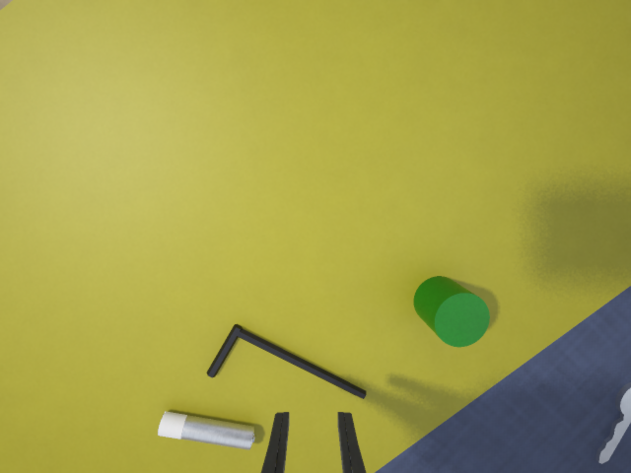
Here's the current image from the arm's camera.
Q1. For this image, determine the depth of the cylinder @ [452, 311].
A. 91 mm
B. 162 mm
A1. B. 162 mm

Q2. What depth does the camera see the surface at [126, 391] at?
A. 183 mm
B. 90 mm
A2. A. 183 mm

Q3. How much distance lies between the battery @ [206, 431] and the hex key @ [281, 354], point to point?
A. 50 mm
B. 25 mm
A3. A. 50 mm

Q4. Roughly how far is the surface at [110, 425] from the cylinder @ [452, 311] in the actual scene?
A. 170 mm
B. 90 mm
A4. A. 170 mm

Q5. How far are the surface at [175, 97] and the surface at [421, 196] from each other?
A. 118 mm
B. 203 mm
A5. A. 118 mm

